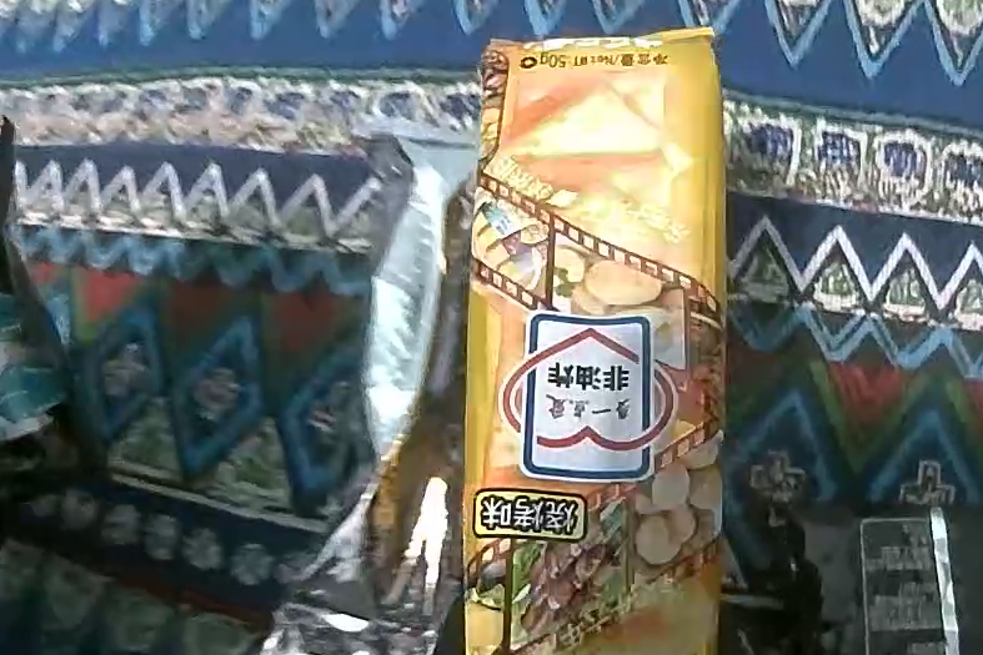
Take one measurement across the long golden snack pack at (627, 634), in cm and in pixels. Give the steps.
Real span ≈ 3.1 cm
Opposite edges: (466, 630), (715, 637)
Apparent span = sqrt((715 - 466)^2 + (637 - 630)^2) = 249 px
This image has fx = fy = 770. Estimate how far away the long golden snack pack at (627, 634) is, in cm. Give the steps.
Distance from the camera = focal length * real span / apparent span = 770 * 3.1 / 249 = 9.6 cm
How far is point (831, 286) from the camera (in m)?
0.181
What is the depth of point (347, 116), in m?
0.200
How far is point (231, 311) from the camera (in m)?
0.191
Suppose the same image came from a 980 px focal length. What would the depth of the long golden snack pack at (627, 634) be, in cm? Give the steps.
Distance from the camera = focal length * real span / apparent span = 980 * 3.1 / 249 = 12.2 cm
